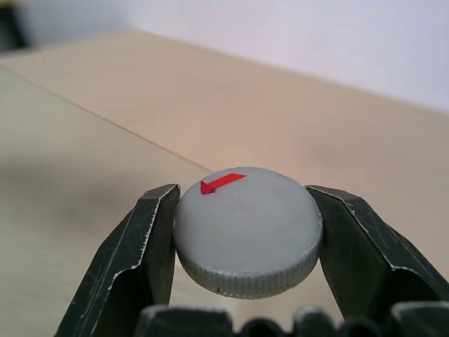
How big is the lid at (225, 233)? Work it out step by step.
Real size ≈ 4.5 cm
Edge pixels: (173, 233), (322, 233)
Size in the image = 322 - 173 = 149 px
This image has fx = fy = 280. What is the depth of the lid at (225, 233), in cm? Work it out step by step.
Distance from the camera = focal length * real size / size in the image = 280 * 4.5 / 149 = 8.5 cm
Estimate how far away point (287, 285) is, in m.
0.074
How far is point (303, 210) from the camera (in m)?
0.088
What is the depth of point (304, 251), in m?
0.076
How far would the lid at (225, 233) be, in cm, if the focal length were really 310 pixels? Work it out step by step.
Distance from the camera = focal length * real size / size in the image = 310 * 4.5 / 149 = 9.4 cm
